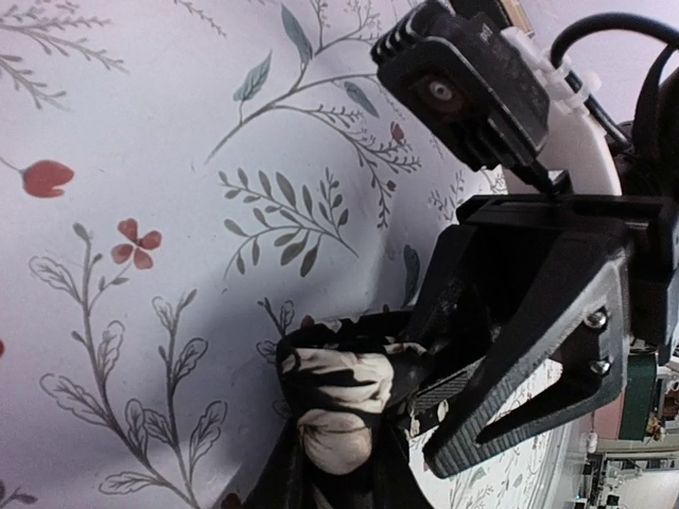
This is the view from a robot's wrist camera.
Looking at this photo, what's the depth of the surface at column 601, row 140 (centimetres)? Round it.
10 centimetres.
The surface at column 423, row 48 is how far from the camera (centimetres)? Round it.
8 centimetres.
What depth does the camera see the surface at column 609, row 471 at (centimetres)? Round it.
190 centimetres.
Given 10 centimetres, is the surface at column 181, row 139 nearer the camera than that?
Yes.
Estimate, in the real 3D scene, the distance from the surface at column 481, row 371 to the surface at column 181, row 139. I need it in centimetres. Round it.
10 centimetres.
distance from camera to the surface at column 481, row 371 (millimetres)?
90 millimetres.
